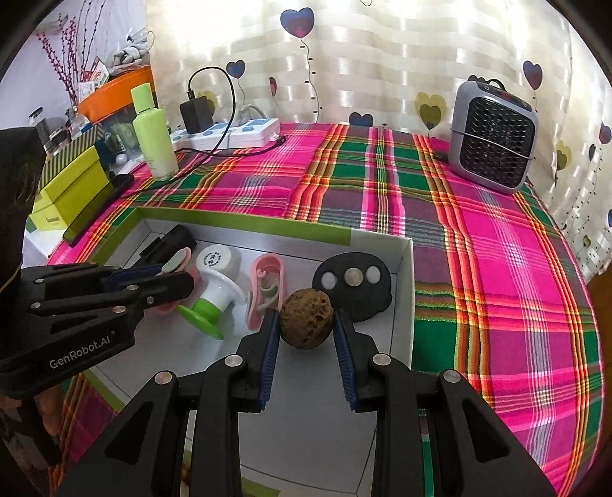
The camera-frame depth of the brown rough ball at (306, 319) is 11.0 cm.
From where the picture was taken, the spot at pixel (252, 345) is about 8.7 cm away.
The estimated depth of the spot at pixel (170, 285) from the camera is 12.8 cm.
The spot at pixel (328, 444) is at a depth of 9.0 cm.
